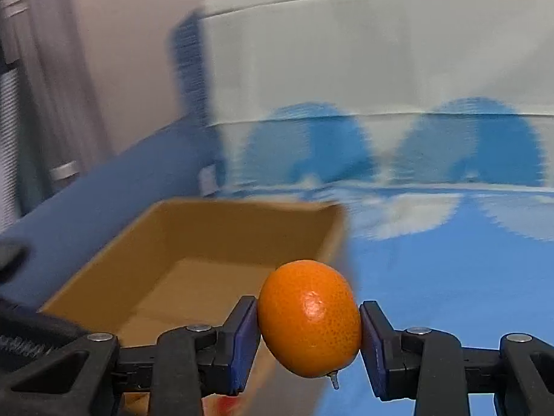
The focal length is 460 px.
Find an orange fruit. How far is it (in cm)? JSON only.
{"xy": [309, 320], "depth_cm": 12.5}
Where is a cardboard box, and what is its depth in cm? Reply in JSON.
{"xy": [181, 265], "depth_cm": 65.4}
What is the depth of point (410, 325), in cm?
51.8
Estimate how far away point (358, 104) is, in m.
0.773
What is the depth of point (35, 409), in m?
0.058
